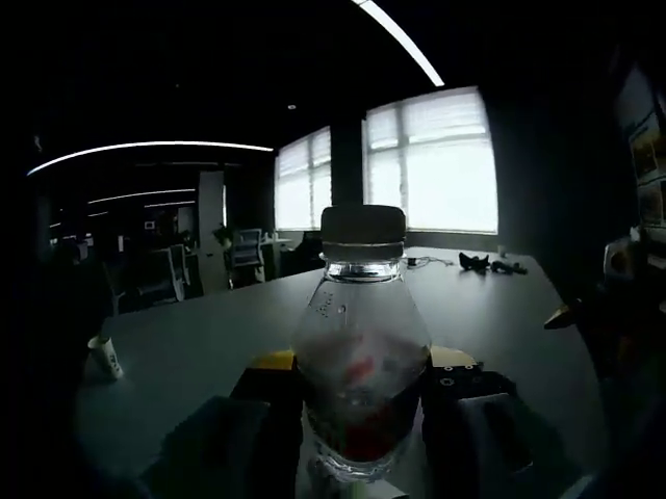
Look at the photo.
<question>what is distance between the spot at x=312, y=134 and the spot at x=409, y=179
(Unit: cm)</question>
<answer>That's roughly 209.4 cm.</answer>
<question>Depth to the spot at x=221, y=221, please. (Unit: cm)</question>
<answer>Roughly 466.8 cm from the viewpoint.</answer>
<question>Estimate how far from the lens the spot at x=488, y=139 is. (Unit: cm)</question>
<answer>The camera is 180.2 cm from the spot at x=488, y=139.</answer>
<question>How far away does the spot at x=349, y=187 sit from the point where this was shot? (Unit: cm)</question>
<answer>Maybe 307.3 cm.</answer>
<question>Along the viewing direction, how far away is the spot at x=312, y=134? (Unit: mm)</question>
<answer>About 3452 mm from the camera.</answer>
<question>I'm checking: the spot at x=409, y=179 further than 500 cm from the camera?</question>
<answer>no</answer>
